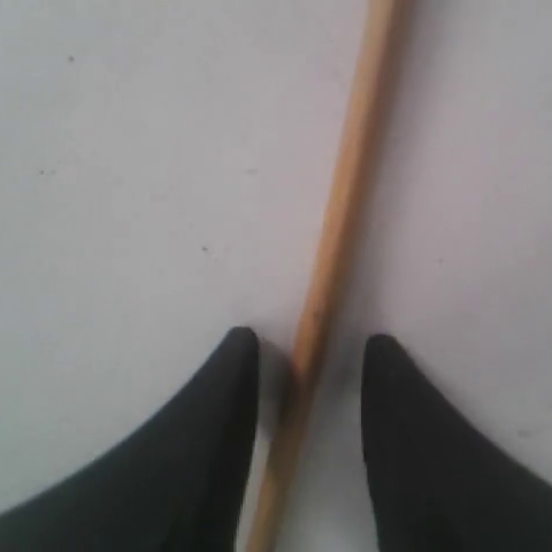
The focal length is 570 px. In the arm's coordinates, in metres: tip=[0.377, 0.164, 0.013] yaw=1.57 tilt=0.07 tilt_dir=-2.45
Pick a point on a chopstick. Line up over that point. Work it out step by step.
Chopstick: at (344, 207)
Spot straight below the gripper: (312, 385)
Gap right in the image ~ 0.006 m
Gap up in the image ~ 0.040 m
Image right, in the arm's axes = (cos(yaw), sin(yaw)) = (cos(1.57), sin(1.57)) = (0.001, 1.000)
Image up, in the arm's axes = (-sin(yaw), cos(yaw)) = (-1.000, 0.001)
Move = gap right * image right + gap up * image up = 0.006 * (0.001, 1.000) + 0.040 * (-1.000, 0.001) = (-0.040, 0.006) m
New position = tip + move = (0.377, 0.164) + (-0.040, 0.006) = (0.337, 0.170) m
Distance to move = sqrt((-0.040)**2 + 0.006**2) = 0.040 m
Lined up before the move (within 0.02 m)? 0.040 >= 0.02, so no
